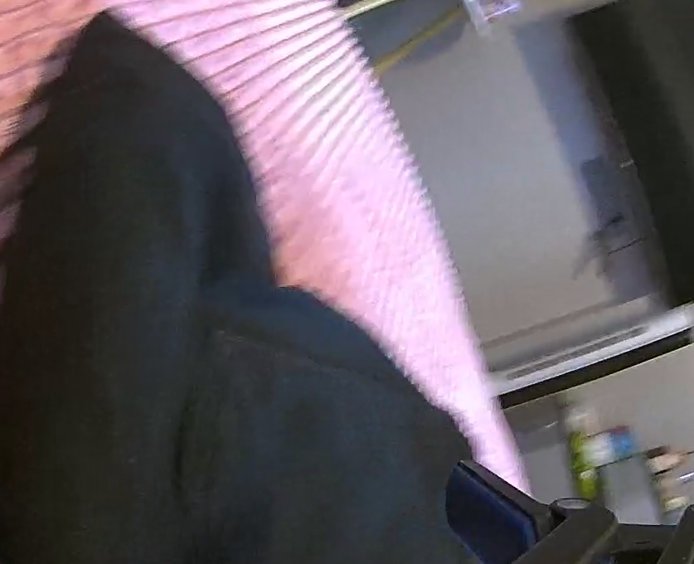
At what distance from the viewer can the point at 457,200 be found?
202.6 centimetres

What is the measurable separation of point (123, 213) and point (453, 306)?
56.1 centimetres

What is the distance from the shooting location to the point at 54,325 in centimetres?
12.6

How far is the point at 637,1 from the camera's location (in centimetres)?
170.2

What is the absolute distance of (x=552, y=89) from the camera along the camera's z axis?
188.7 cm

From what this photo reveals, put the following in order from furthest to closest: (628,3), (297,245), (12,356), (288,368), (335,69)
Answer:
(628,3) → (335,69) → (297,245) → (288,368) → (12,356)

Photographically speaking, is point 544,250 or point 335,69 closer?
point 335,69

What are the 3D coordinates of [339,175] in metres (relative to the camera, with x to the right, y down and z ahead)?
(-0.004, -0.074, 0.429)

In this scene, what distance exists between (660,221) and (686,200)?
4.66 inches

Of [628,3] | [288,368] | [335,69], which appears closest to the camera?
[288,368]

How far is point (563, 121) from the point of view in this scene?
1896mm

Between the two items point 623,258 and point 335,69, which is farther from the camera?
point 623,258

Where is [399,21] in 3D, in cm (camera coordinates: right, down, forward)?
(19.1, -85.8, 192.2)

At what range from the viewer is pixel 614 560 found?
0.283 ft

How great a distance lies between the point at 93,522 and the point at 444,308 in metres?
0.523

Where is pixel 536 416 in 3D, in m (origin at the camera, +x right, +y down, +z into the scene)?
(0.574, 0.389, 1.758)

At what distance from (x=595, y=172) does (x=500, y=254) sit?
0.426 m

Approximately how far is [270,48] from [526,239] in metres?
1.732

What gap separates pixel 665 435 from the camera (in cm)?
185.5

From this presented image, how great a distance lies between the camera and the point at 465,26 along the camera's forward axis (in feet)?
6.281

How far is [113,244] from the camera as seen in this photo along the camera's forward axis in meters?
0.145

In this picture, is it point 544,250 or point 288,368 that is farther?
point 544,250

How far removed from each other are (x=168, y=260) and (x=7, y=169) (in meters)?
0.053
